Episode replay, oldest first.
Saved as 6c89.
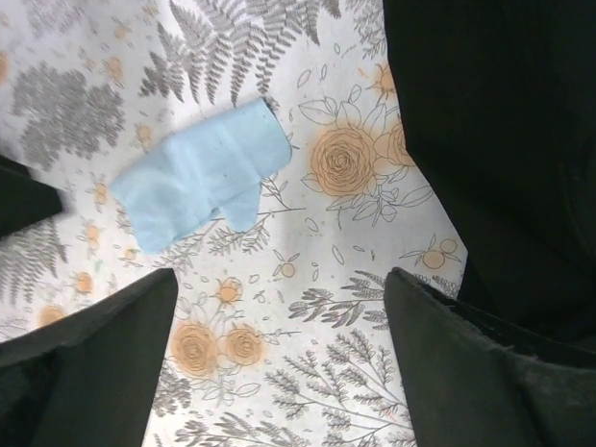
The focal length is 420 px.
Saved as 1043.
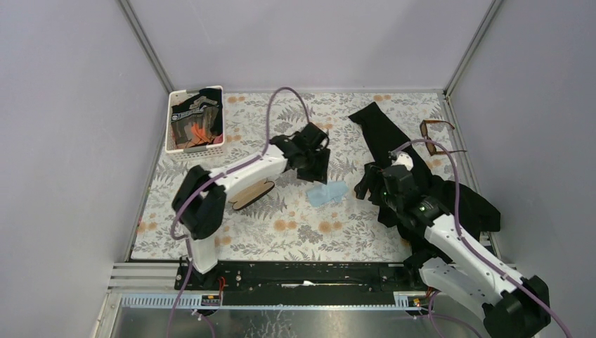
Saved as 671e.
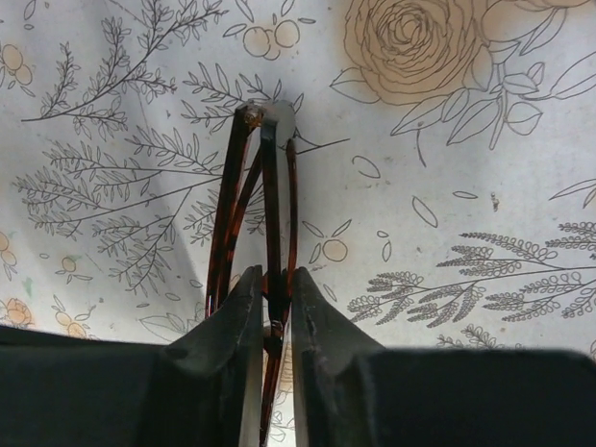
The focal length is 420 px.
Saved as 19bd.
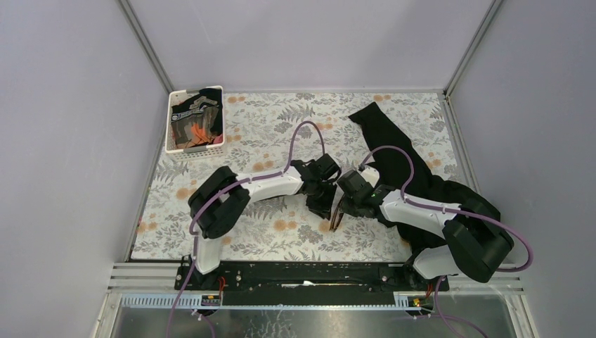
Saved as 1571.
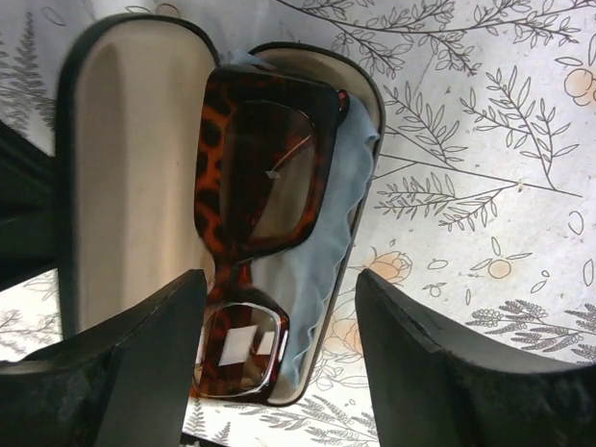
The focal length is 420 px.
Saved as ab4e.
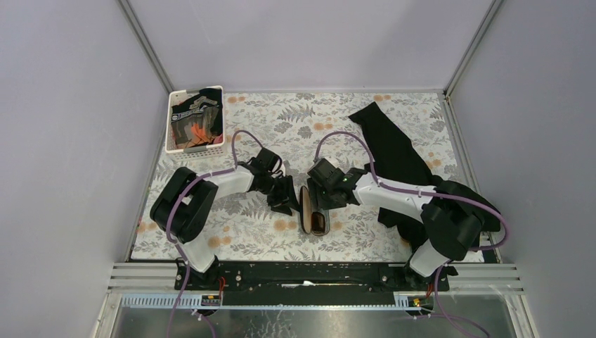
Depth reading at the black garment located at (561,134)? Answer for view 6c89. 18.8 centimeters
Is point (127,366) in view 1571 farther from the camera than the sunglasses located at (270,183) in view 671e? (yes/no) No
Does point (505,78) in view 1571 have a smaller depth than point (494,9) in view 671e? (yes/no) No
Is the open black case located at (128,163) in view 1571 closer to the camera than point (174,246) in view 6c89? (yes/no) Yes
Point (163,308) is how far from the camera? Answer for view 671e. 19.1 centimeters
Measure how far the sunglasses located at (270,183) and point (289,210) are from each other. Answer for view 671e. 3.1 centimeters
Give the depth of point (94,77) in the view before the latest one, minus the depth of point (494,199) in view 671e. -2.4 centimeters
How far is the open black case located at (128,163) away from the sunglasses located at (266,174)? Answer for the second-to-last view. 4.4 centimeters
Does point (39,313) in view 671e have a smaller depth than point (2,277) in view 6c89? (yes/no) Yes
